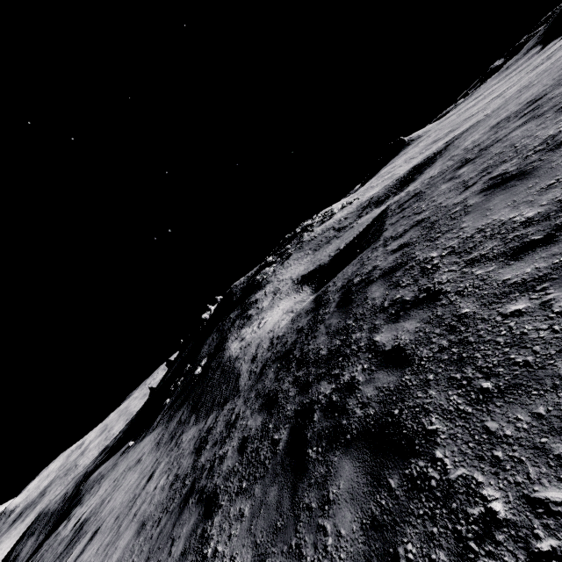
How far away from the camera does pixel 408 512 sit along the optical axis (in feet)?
6.93

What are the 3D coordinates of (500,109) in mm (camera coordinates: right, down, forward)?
(11430, -8921, 14602)

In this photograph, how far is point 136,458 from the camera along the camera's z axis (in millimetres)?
18078

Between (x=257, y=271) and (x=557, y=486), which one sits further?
(x=257, y=271)

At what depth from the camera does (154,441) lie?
17.9m

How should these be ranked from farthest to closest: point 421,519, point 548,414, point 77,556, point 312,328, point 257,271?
point 257,271
point 77,556
point 312,328
point 421,519
point 548,414

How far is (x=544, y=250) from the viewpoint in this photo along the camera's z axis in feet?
9.71

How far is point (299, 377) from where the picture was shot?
6.20m

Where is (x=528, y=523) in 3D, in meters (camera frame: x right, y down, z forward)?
(1.35, 1.33, 1.54)

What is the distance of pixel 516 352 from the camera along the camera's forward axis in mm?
2314

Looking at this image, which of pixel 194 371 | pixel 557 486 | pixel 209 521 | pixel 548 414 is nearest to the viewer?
pixel 557 486

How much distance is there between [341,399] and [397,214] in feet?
27.9

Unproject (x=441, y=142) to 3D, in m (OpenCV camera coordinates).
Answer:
(17.20, -14.84, 30.16)

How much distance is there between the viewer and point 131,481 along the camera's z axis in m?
13.5

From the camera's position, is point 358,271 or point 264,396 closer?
point 264,396

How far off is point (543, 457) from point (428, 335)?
1.81 m

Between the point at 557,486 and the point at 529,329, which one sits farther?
the point at 529,329

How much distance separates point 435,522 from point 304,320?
8040 mm

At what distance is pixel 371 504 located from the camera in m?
2.42

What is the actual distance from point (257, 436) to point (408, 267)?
4581mm

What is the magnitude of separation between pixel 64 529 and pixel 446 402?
25433 millimetres

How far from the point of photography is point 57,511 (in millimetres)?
49812

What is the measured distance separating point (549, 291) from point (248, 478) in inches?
191
